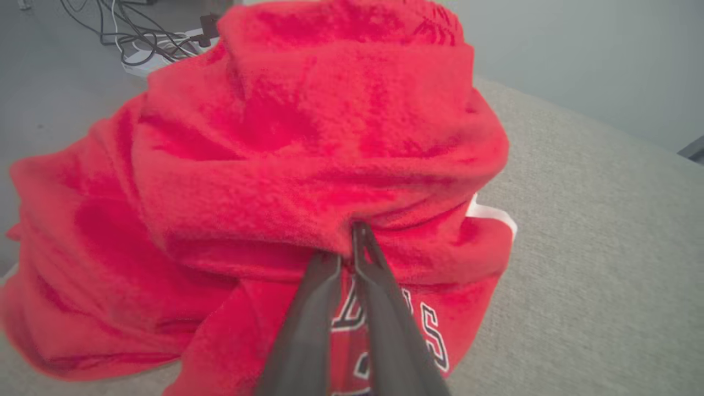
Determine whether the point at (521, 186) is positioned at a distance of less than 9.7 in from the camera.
yes
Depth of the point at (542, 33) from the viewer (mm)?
415
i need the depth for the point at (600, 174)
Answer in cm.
21.3
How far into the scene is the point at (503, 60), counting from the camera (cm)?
46.6
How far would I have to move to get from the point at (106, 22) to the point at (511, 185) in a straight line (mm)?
1458
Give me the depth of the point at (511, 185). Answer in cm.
18.8
